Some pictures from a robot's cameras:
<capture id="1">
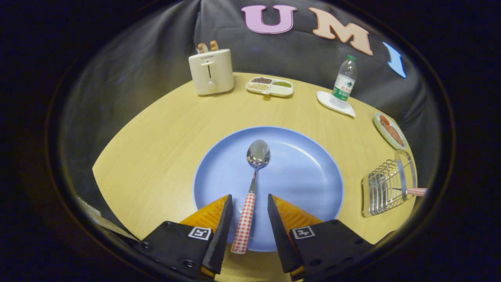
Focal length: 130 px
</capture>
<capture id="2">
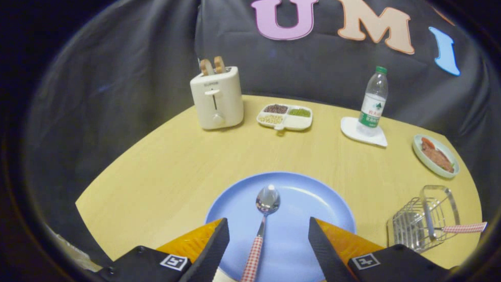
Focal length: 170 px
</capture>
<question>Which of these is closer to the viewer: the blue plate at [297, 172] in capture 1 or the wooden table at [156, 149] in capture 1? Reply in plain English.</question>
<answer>The blue plate is nearer.</answer>
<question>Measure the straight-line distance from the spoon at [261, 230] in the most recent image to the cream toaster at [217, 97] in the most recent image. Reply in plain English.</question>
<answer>They're about 36.2 centimetres apart.</answer>
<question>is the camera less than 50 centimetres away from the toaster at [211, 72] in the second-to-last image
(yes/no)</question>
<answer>yes</answer>
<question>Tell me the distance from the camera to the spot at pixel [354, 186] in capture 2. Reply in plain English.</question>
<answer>The spot at pixel [354, 186] in capture 2 sits about 25.4 centimetres away.</answer>
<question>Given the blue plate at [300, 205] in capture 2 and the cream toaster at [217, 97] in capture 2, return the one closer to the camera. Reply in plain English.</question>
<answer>The blue plate.</answer>
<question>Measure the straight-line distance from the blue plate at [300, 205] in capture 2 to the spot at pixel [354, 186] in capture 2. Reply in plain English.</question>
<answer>They're about 11.9 centimetres apart.</answer>
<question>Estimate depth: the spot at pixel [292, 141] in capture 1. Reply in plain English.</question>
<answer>The spot at pixel [292, 141] in capture 1 sits about 22.3 centimetres away.</answer>
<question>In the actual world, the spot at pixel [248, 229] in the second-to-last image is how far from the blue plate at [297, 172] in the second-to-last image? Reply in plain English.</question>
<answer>It's about 12.5 centimetres.</answer>
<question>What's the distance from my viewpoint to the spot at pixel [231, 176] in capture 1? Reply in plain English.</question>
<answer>The camera is 18.6 centimetres from the spot at pixel [231, 176] in capture 1.</answer>
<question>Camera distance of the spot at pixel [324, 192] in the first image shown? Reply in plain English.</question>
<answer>The camera is 16.0 centimetres from the spot at pixel [324, 192] in the first image shown.</answer>
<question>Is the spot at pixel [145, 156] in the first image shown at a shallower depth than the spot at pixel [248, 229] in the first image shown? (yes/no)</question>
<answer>no</answer>
